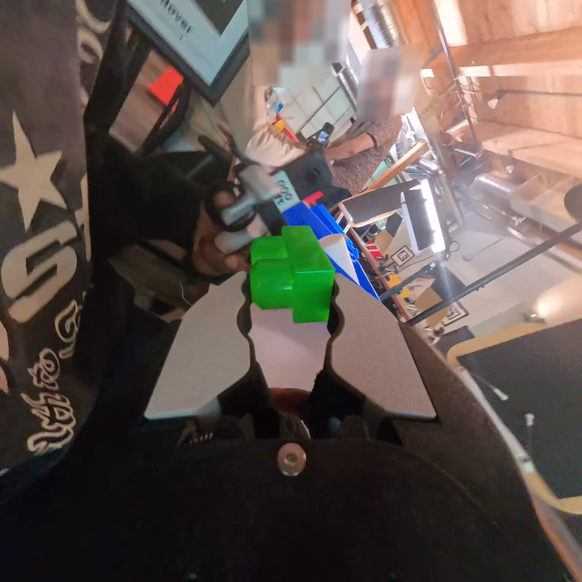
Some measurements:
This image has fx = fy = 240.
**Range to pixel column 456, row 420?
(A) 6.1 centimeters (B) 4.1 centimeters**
A

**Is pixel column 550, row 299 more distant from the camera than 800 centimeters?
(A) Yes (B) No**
B

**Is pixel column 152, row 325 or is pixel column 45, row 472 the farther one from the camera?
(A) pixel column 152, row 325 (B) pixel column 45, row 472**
A

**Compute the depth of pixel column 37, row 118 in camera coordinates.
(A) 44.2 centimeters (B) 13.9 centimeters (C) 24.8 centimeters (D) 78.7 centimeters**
B

